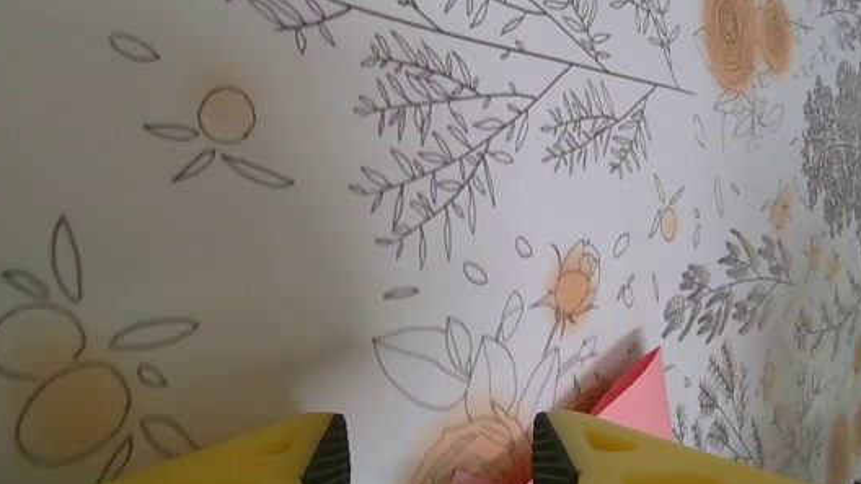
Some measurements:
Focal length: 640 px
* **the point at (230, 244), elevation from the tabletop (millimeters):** 0
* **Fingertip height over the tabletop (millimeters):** 18
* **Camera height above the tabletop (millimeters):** 85
